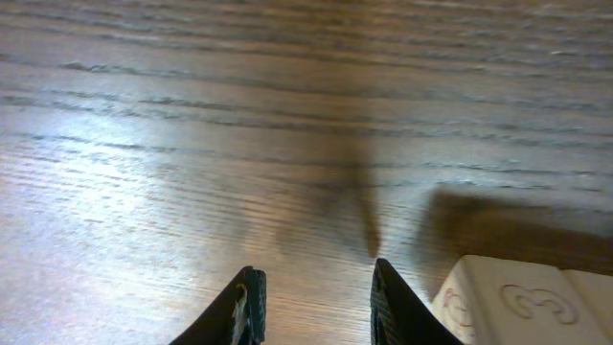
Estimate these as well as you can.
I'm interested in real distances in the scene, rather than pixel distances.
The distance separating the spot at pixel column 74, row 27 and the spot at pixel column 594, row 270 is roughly sixteen centimetres.
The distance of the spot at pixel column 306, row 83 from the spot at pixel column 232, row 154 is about three centimetres.
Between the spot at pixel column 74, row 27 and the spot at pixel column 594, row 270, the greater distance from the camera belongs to the spot at pixel column 594, row 270.
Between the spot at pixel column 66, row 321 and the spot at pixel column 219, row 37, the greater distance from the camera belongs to the spot at pixel column 66, row 321.
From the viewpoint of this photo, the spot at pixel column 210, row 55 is seven centimetres away.
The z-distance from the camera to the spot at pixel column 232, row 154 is eight centimetres.
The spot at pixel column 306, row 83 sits seven centimetres from the camera.
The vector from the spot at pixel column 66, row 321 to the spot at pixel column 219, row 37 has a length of sixteen centimetres.
